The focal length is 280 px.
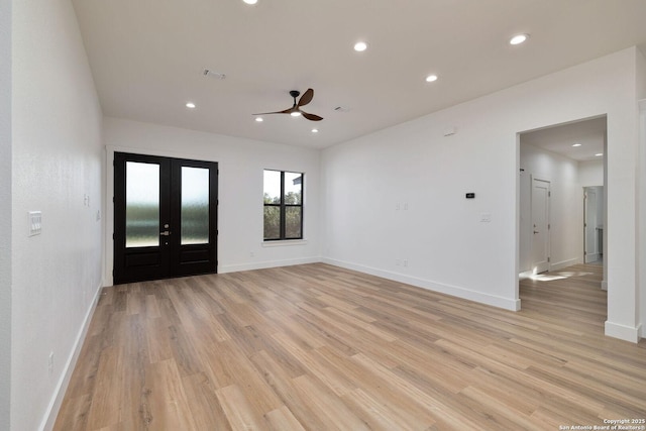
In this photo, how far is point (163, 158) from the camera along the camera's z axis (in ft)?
18.2

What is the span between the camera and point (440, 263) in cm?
474

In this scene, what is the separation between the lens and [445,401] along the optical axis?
1.97 meters

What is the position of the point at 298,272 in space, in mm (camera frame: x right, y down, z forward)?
(-558, 1276, 6340)

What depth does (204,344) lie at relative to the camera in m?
2.81

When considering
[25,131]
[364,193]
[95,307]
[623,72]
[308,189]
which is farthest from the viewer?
[308,189]

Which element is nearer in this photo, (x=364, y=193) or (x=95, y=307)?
(x=95, y=307)

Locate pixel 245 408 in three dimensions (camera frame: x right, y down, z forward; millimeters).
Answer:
(-521, 1302, 1896)

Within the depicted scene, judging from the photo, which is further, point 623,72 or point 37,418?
point 623,72

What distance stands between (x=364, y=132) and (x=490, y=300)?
395 centimetres

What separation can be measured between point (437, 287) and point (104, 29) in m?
5.42

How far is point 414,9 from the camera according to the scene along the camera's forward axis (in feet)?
7.88

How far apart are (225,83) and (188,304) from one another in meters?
3.13

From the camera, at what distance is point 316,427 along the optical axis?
5.66 ft

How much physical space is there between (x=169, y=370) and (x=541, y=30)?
456cm

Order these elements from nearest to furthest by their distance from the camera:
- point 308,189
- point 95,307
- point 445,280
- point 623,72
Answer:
point 623,72 → point 95,307 → point 445,280 → point 308,189

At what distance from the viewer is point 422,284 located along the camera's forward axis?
4.99 meters

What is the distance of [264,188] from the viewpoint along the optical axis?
22.8 ft

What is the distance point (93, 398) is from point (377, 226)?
4.98 metres

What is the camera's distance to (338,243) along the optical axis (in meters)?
7.09

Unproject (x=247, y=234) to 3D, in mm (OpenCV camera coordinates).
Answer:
(-1756, 448, 6555)

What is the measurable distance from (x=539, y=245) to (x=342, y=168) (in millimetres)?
4893

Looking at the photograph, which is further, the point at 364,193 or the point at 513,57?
the point at 364,193
